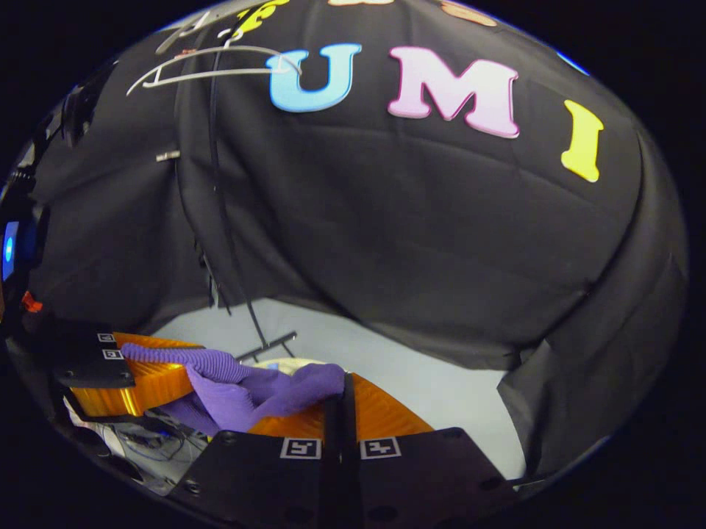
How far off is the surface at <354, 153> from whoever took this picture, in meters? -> 0.587 meters
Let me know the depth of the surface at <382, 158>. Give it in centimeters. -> 57.4 centimeters
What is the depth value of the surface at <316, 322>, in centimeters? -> 106.6 centimeters
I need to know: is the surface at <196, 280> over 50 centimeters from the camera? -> yes
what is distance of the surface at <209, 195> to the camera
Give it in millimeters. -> 880 millimeters
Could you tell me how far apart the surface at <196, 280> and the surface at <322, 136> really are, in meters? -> 1.114 meters
